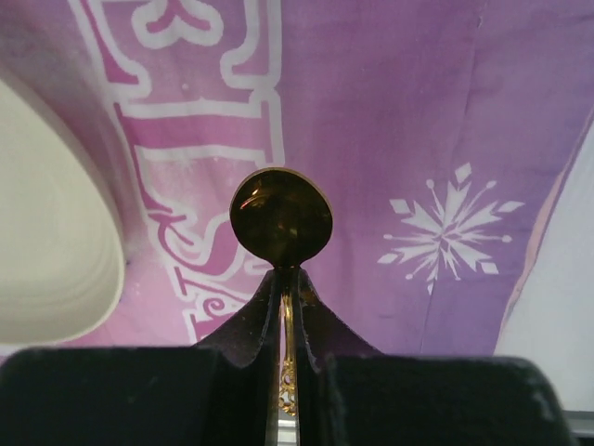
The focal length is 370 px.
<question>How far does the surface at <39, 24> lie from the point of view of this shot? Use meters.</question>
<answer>About 0.134 meters from the camera.</answer>
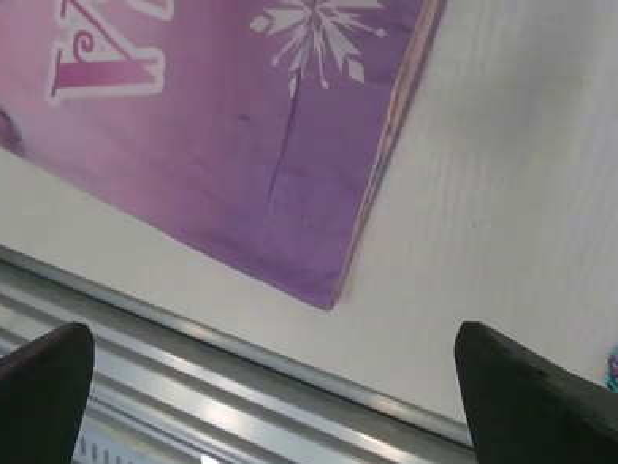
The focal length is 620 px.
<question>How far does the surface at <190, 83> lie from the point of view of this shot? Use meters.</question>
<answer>About 0.313 meters from the camera.</answer>
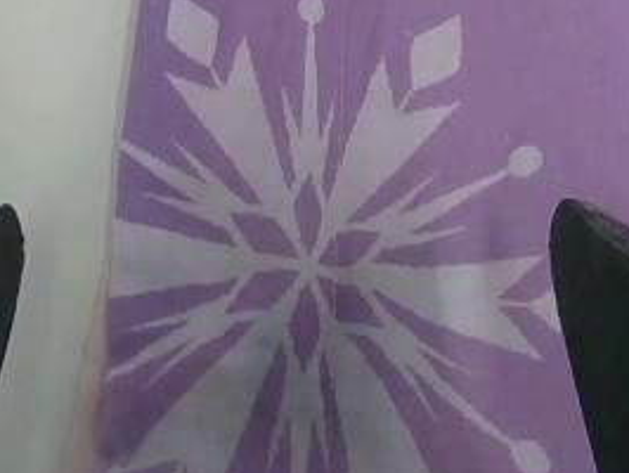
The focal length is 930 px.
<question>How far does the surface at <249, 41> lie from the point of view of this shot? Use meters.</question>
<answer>About 0.199 meters from the camera.</answer>
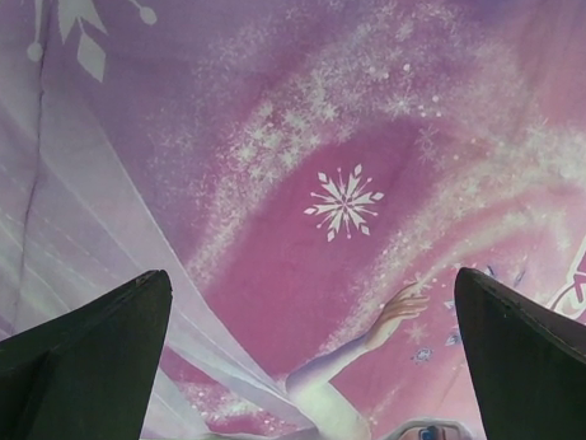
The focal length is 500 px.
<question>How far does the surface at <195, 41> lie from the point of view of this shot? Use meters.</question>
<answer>About 0.226 meters from the camera.</answer>
